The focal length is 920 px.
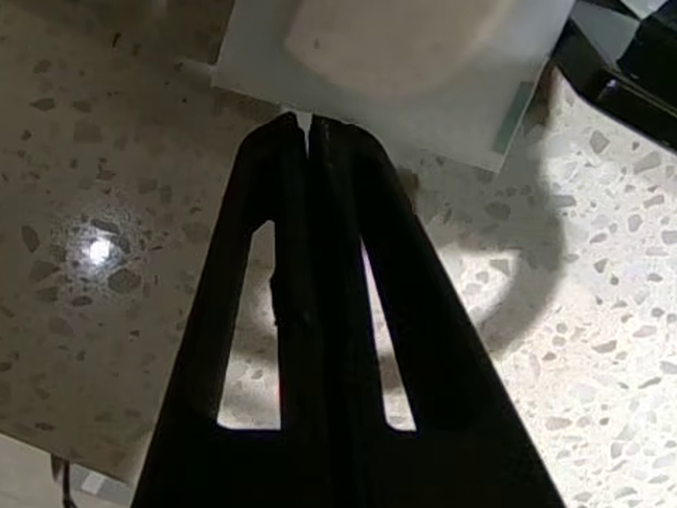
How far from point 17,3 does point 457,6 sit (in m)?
0.074

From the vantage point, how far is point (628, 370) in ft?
0.632

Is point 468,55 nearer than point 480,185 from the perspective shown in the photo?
Yes

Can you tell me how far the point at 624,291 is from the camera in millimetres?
182

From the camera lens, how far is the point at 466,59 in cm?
11.3

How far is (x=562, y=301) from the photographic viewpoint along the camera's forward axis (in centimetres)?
18.2

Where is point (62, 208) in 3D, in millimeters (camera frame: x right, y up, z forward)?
(-50, 9, 162)

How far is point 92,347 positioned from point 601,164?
101 millimetres

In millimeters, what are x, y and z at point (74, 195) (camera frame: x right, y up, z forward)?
(-48, 11, 161)

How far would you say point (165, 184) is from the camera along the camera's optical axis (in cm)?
16.1

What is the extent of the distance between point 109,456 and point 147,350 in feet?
0.100

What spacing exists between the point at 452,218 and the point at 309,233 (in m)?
0.065

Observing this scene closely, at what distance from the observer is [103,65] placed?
5.83 inches

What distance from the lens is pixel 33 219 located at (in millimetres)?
162

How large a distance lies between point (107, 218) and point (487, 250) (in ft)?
0.230

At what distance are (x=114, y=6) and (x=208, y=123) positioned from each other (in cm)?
2.5

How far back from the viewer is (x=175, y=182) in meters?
0.161

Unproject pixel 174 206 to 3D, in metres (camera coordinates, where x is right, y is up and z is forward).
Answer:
(-0.030, 0.009, 0.163)

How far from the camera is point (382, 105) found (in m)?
0.115
